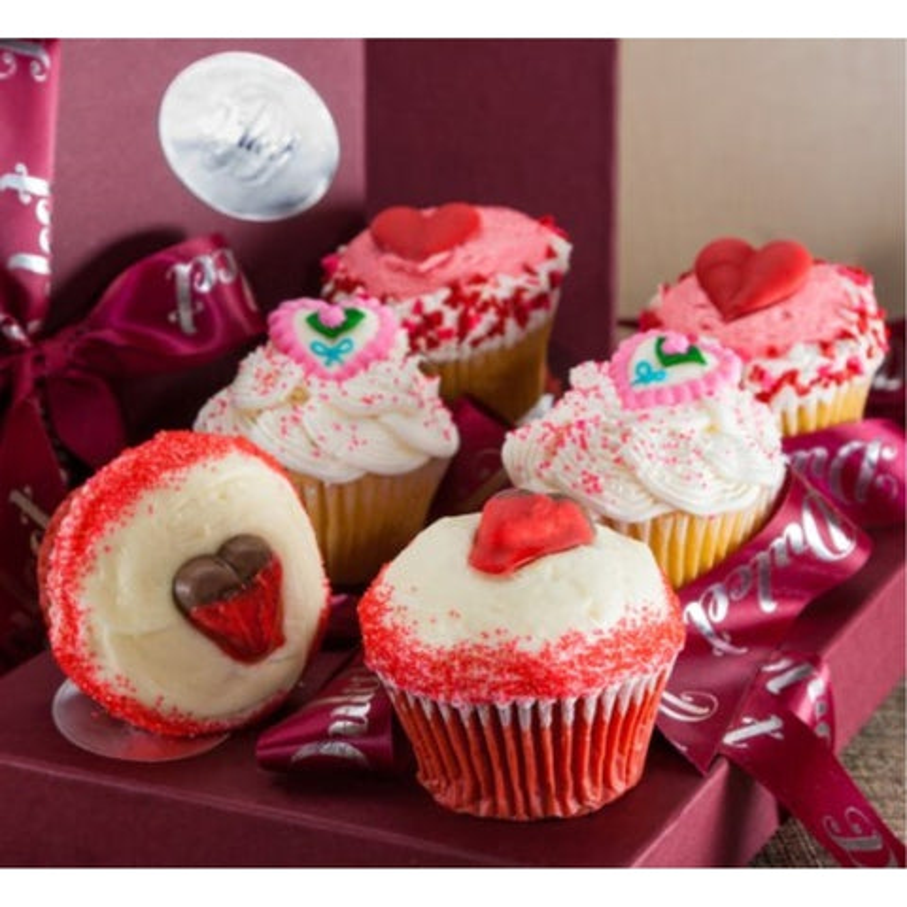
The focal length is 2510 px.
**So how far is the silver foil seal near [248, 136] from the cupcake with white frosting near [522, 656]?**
22.2 cm

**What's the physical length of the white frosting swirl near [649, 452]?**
6.9 cm

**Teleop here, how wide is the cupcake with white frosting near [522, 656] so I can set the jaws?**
7.1 cm

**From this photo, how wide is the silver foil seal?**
5.3 cm

